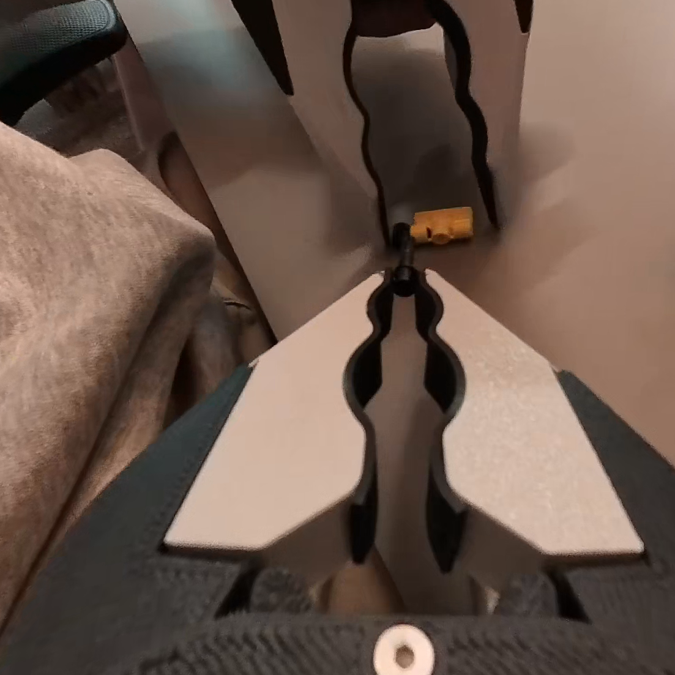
* **distance camera to the thin black pin at <406, 250> (inches):** 6.1
* **the point at <565, 139> camera distance (inches):** 7.5
* **distance the thin black pin at <406, 250> to the point at <163, 331> (inches):** 3.4
* **deeper of the point at <249, 538> and the point at <388, 524>:** point at <388, 524>
* **the point at <234, 447> depth from viewpoint (inches):** 3.2
* **Euclidean distance the point at <249, 538> to the point at <491, 246> (inches):** 5.8
* **depth at the point at <163, 331> (inches):** 7.0
